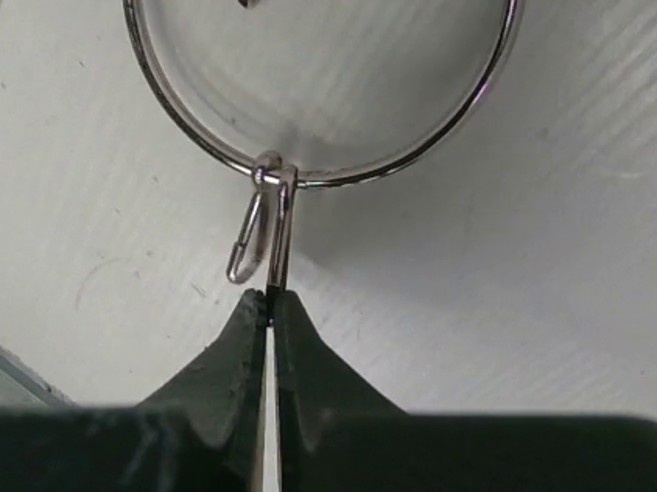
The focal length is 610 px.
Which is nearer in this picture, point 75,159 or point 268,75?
point 268,75

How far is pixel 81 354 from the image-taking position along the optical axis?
20.1 cm

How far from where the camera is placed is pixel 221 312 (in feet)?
0.574

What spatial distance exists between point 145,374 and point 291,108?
0.106 metres

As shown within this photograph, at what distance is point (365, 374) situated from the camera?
0.562ft

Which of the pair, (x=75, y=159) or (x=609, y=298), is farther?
(x=75, y=159)

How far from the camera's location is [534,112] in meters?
0.128

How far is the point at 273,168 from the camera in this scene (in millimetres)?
144

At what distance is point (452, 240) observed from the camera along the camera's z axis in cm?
14.6

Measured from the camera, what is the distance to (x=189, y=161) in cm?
15.5

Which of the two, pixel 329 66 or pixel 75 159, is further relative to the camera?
pixel 75 159

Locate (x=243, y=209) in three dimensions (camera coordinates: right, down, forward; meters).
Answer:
(-0.022, -0.010, 0.157)

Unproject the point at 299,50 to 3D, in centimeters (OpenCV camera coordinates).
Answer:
(-0.7, -4.4, 13.4)

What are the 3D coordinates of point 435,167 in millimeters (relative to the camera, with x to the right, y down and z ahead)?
(24, -18, 139)

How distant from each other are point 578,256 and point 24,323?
0.174 metres

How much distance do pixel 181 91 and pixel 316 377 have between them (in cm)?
8.7

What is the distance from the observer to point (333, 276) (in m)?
0.159

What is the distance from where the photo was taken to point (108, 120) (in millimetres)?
156

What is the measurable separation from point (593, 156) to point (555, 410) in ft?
0.223

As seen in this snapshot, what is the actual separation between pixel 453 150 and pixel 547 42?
2.8cm

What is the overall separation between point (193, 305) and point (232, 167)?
5.0 centimetres
